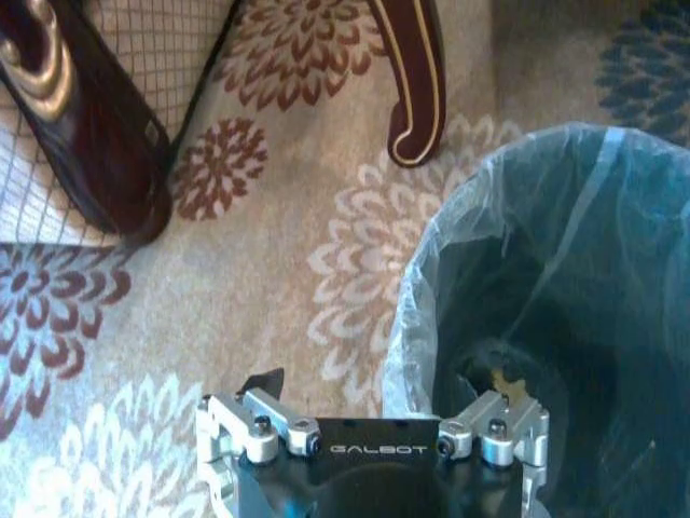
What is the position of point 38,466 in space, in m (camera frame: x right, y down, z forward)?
(-0.453, 0.225, 0.500)

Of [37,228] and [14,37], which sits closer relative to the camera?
[14,37]

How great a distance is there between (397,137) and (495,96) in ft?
0.582

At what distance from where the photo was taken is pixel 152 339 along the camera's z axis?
549 mm

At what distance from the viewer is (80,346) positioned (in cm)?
57.8

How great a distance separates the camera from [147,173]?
0.607m

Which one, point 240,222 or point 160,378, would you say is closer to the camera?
point 160,378

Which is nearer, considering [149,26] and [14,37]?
[14,37]

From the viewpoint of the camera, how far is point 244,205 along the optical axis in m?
0.627

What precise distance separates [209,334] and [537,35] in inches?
26.60

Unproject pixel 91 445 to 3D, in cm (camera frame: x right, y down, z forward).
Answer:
(-37.3, 20.0, 49.5)

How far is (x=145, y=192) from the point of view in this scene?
23.84 inches

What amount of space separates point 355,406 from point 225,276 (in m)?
0.276

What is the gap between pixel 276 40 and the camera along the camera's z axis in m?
0.822

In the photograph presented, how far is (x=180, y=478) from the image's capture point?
0.442 m

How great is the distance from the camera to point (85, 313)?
0.609 m

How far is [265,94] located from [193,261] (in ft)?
1.050

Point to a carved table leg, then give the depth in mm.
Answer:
[415,87], 501 mm
